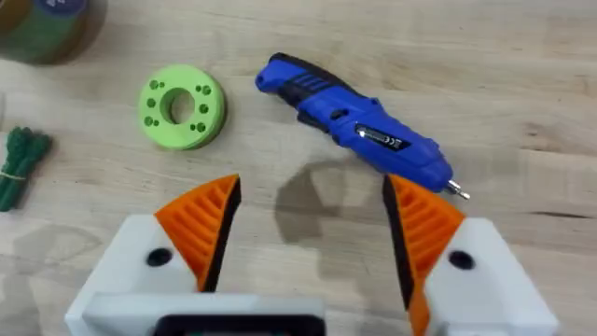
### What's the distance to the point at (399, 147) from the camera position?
293 millimeters

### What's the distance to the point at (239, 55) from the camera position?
364 millimeters

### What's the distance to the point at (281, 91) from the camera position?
319 millimeters

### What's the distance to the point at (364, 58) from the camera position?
348 millimeters

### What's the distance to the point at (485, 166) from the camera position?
330 millimeters

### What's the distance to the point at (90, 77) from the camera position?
384 millimeters

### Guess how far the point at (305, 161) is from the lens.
351 millimeters

